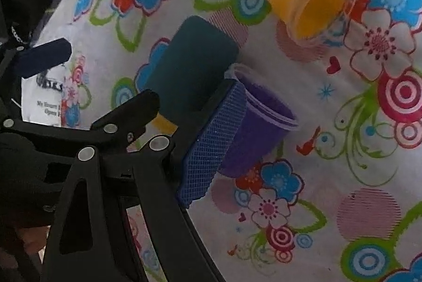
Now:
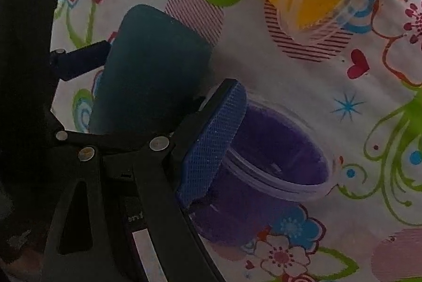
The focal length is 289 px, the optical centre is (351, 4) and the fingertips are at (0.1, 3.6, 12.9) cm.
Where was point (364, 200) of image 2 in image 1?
[333, 160]
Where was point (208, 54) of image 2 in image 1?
[236, 54]
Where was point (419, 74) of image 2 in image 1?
[373, 74]
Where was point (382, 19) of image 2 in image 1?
[350, 38]
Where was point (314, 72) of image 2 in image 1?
[305, 68]
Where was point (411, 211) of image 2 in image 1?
[367, 173]
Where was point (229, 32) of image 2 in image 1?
[252, 41]
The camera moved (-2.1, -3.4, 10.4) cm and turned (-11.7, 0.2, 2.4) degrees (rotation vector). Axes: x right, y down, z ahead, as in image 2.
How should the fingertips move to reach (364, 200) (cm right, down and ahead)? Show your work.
In image 1: (333, 160)
Lens distortion: too large to triangulate
Depth by eye ≈ 15.5 cm
Right of the camera ≈ 0.8 cm
Down from the camera ≈ 12.6 cm
Offset = (right, down, depth) - fingertips = (0.8, 12.6, 15.5) - (0.1, 3.6, 12.9) = (0.7, 9.0, 2.6) cm
Between the fingers? no
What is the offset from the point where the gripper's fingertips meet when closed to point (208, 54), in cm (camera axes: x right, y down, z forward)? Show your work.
In image 1: (236, 54)
Lens distortion: large, but it has little effect on this depth
With the camera's turn undone = (236, 54) rotated by (11.7, -0.2, -2.4) degrees = (238, -1)
Disparity in y = -1 - 54 = -55 px
Pixels from centre = -1 - 4 = -5 px
Depth = (focal length · move down - pixels from centre · move ahead) / disparity = (289 · (-3.4) - (-5) · 10.4) / (-55) = (-982.6 - (-52)) / (-55) = -930.6 / (-55) = 16.9 cm
Right of the camera ≈ -9.2 cm
Down from the camera ≈ 3.3 cm
Offset = (right, down, depth) - fingertips = (-9.2, 3.3, 16.9) - (0.1, 3.6, 12.9) = (-9.3, -0.3, 4.0) cm
Between the fingers? no
